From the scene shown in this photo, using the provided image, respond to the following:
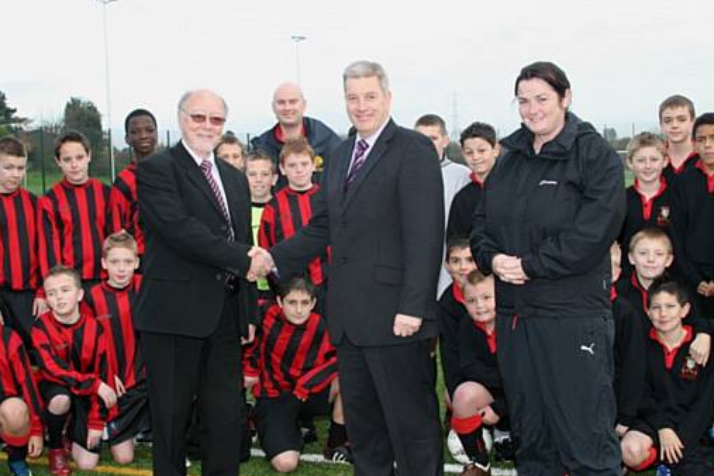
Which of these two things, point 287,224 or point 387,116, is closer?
point 387,116

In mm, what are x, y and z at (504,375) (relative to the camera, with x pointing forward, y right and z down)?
(4087, 644, 598)

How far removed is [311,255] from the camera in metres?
4.57

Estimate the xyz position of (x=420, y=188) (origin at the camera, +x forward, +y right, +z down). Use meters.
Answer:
(4.03, 0.27, -0.21)

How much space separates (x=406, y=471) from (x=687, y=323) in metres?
1.91

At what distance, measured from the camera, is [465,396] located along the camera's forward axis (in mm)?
4953

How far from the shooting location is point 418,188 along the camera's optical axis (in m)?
4.02

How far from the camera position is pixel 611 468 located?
381 centimetres

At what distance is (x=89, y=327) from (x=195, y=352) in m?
1.34

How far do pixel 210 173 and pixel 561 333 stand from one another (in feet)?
5.80

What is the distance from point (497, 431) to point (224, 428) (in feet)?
5.74

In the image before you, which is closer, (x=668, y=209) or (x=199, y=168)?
(x=199, y=168)

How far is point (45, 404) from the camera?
17.5 ft

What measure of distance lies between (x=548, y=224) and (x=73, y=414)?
311 cm

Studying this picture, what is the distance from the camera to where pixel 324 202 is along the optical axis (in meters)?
4.51

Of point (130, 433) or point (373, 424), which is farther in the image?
point (130, 433)

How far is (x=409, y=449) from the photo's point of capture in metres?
4.13

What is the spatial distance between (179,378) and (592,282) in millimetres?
1893

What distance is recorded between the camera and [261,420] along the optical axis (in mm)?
5425

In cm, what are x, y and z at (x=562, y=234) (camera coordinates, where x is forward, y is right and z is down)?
(368, 80, -1)

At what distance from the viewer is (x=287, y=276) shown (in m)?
4.60
